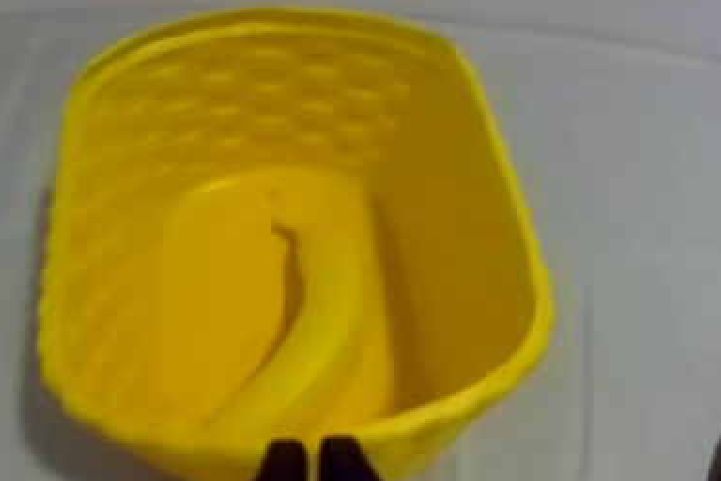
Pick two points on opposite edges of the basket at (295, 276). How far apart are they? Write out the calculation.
True span ≈ 18.9 cm
Edge pixels: (43, 277), (528, 218)
Apparent span = √((528 − 43)² + (277 − 218)²) = 489 px
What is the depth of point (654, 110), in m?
0.50
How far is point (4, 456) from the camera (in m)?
0.35
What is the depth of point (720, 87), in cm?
52.1
